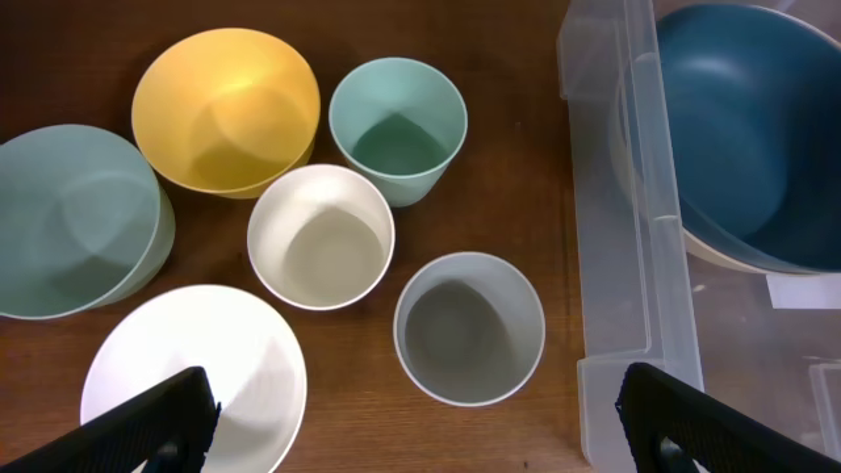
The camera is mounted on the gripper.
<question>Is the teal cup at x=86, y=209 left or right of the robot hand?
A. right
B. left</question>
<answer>B.</answer>
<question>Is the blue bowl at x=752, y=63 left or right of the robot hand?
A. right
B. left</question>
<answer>A.</answer>
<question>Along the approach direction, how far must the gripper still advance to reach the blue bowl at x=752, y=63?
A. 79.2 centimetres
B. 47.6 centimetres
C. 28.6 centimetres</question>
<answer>C.</answer>
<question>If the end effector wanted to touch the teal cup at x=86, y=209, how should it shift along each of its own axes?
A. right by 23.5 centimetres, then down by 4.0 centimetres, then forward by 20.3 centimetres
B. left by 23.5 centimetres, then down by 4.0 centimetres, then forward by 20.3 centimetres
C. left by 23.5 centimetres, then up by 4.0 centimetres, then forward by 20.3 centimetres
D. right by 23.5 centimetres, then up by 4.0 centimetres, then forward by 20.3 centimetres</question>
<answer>B.</answer>
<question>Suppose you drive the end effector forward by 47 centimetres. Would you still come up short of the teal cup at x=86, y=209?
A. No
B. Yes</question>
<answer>A.</answer>
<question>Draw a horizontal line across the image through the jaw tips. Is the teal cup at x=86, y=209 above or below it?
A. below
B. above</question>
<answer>B.</answer>
